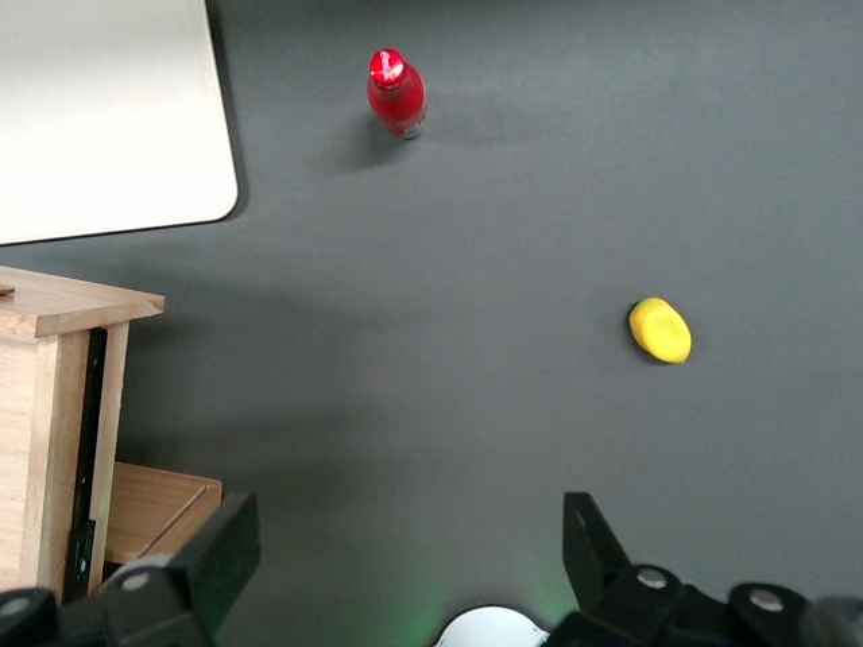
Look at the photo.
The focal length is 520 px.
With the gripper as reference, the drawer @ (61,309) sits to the left.
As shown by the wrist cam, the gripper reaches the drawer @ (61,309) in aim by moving up.
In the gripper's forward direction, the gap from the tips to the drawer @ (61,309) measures 19.7 centimeters.
